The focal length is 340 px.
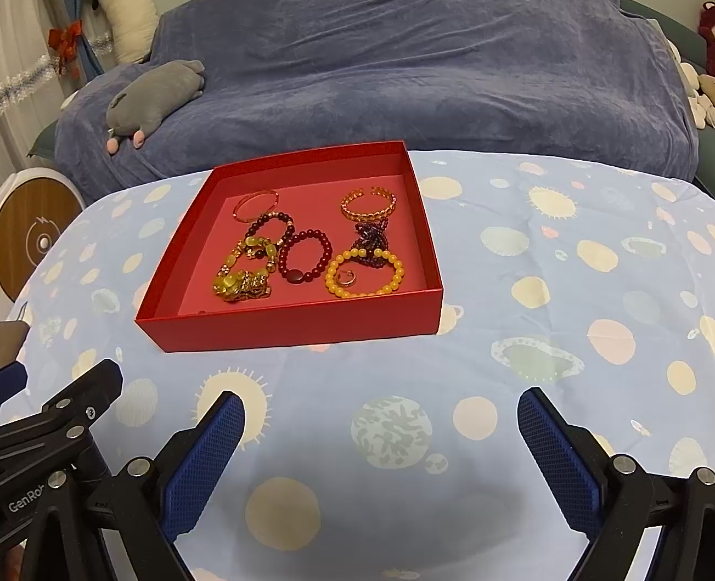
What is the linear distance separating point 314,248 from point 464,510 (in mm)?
261

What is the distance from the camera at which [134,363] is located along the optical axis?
0.263m

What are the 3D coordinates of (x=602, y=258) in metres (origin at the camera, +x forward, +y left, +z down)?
(0.279, -0.247, -0.035)

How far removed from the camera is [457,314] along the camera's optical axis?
25.9 centimetres

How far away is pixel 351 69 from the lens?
955 millimetres

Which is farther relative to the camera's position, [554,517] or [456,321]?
[456,321]

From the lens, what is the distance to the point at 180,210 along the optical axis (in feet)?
1.411

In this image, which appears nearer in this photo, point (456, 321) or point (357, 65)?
point (456, 321)

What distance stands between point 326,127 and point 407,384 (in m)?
0.770

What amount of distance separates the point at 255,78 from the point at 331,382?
1.266 metres

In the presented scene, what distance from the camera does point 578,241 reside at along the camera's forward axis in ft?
0.978

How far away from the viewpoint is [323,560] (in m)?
0.153

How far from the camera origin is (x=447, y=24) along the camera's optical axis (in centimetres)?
87.8

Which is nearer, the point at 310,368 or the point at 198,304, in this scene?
the point at 310,368

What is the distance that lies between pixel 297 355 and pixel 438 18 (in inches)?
47.92

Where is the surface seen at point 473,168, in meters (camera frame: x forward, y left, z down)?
(0.409, -0.150, -0.163)

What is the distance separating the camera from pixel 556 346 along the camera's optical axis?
0.226 metres

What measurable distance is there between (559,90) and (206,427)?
3.705 feet

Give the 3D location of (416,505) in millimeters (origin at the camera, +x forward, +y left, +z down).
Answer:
(171, -33, 127)

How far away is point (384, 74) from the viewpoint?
87.8cm

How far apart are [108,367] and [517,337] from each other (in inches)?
10.43

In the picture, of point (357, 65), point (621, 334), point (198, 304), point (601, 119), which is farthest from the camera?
point (357, 65)

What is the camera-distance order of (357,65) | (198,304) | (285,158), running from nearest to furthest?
(198,304) → (285,158) → (357,65)
